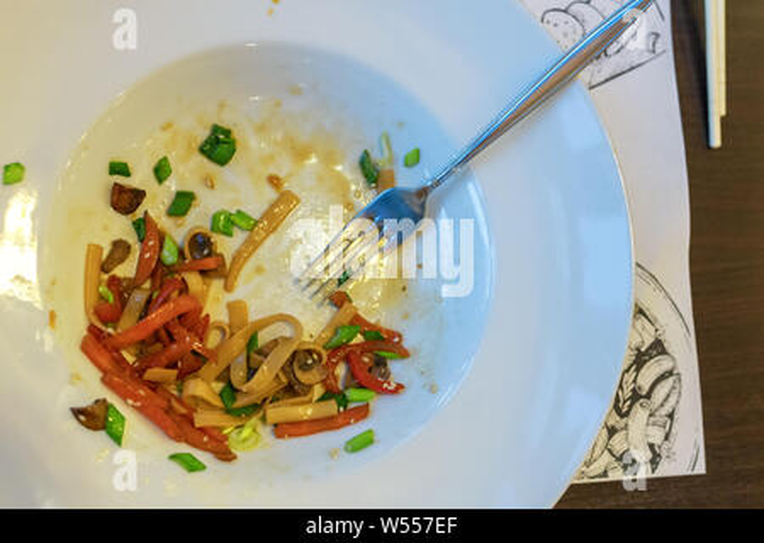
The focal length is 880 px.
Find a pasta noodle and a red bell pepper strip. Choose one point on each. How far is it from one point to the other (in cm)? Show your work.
Pasta noodle: pixel (260, 235), depth ≈ 36.8 cm
Red bell pepper strip: pixel (321, 423), depth ≈ 34.5 cm
Offset in the image plane ≈ 8.0 cm
Depth offset = 36.8 - 34.5 = 2.3 cm
Total distance = √(offset in the image plane² + depth offset²) = √(8.0² + 2.3²) = 8.3 cm
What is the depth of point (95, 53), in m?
0.316
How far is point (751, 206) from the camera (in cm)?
37.9
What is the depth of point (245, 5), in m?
0.325
